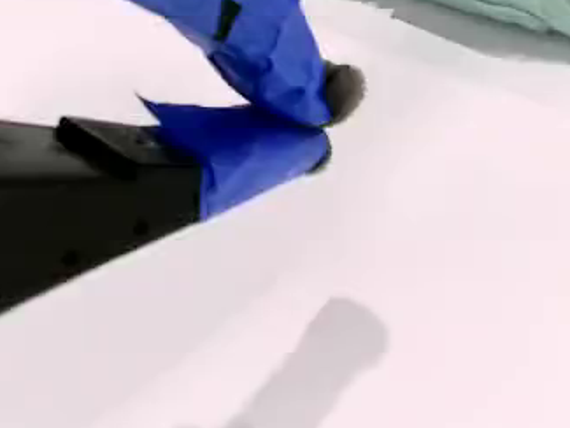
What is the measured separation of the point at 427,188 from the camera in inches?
6.65

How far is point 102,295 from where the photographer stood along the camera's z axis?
0.197m

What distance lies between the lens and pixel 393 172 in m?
0.177

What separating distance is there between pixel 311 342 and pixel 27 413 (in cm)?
6.9

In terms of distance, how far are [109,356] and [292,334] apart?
4.6cm

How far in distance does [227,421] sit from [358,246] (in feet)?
0.155

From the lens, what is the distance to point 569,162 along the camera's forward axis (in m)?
0.155

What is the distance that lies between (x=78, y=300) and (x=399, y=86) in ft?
0.328

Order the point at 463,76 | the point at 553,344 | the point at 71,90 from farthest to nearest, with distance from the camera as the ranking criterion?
1. the point at 71,90
2. the point at 463,76
3. the point at 553,344

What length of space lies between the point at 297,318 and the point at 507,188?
55 mm

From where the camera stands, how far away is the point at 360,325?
156mm

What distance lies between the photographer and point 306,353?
158 millimetres

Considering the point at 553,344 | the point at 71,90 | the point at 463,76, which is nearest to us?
the point at 553,344

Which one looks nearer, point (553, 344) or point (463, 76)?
point (553, 344)

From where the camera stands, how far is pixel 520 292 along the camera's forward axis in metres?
0.142

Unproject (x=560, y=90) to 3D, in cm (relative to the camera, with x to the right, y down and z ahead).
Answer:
(6.4, -3.2, 16.8)

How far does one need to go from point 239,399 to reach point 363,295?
3.3 cm

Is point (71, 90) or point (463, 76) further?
point (71, 90)

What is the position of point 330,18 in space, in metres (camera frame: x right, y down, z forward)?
(0.014, -0.065, 0.225)

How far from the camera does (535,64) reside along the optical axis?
17.7 cm

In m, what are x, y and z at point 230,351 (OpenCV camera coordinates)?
(-0.011, 0.032, 0.168)

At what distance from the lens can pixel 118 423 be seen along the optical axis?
0.561 feet
